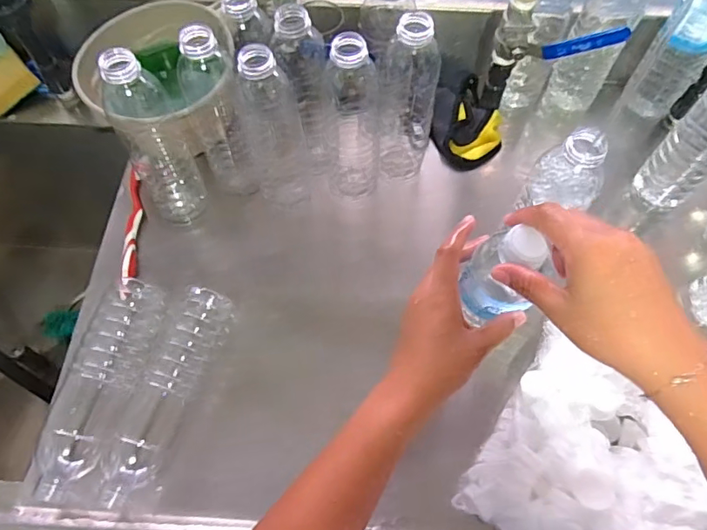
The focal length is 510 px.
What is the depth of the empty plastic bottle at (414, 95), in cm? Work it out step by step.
Endpoints: (419, 10), (391, 178)
Actual span: about 18.3 cm
Apparent span = sqrt((419 - 391)^2 + (178 - 10)^2) = 170 px
Depth = focal length * actual span / apparent span = 510 * 18.3 / 170 = 54.9 cm
